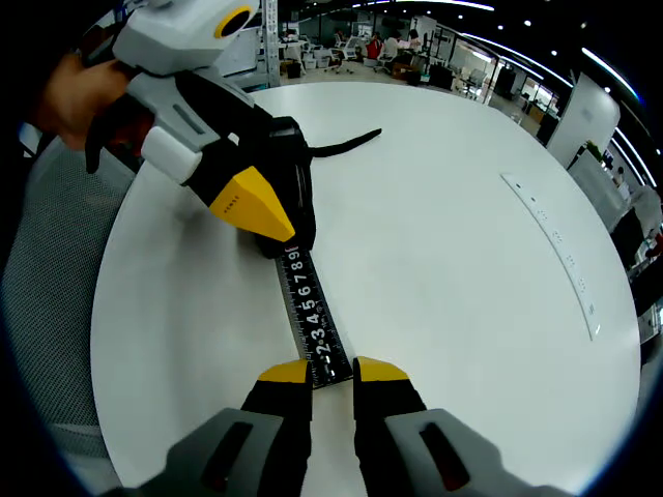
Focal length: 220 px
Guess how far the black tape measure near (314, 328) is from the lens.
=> 12 centimeters
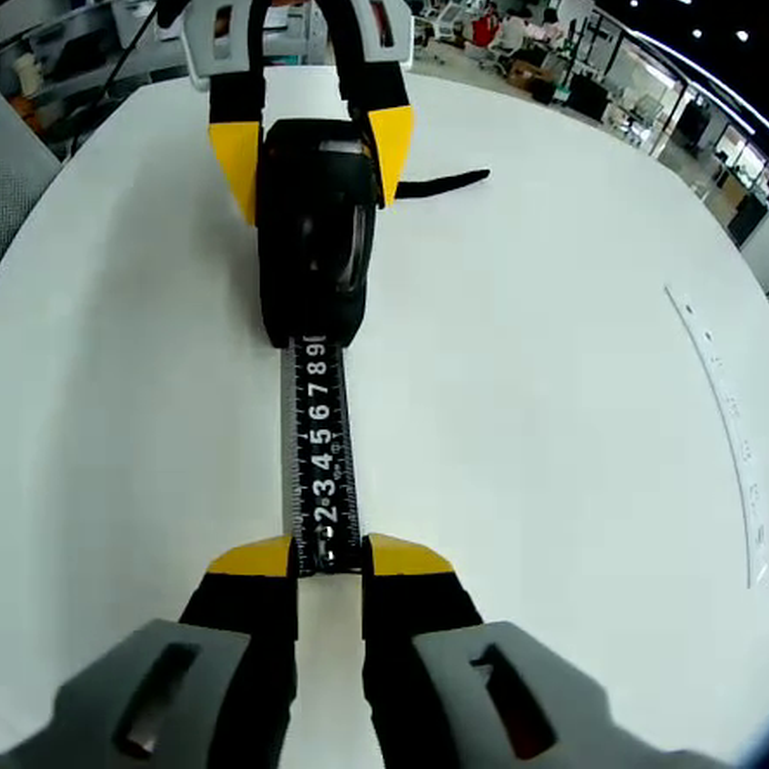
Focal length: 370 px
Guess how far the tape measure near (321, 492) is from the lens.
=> 12 centimeters
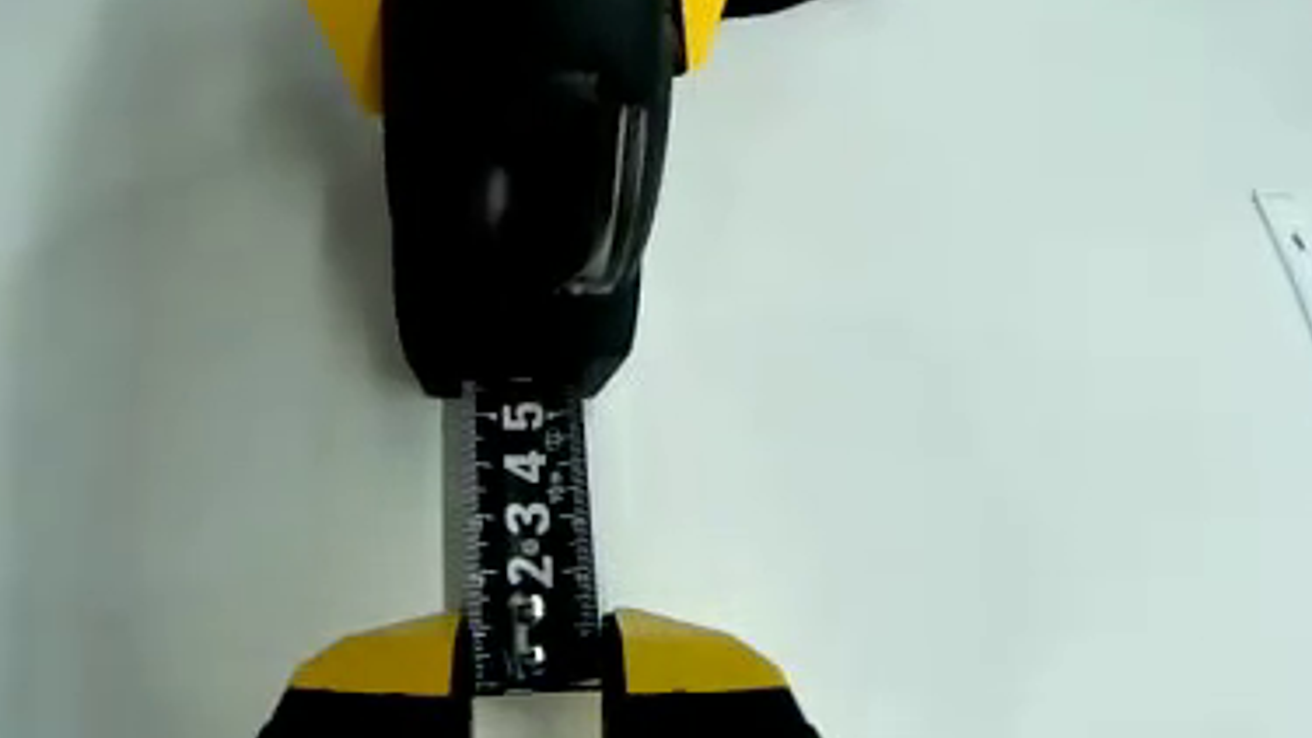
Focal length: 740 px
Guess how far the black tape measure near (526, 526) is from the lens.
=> 12 centimeters
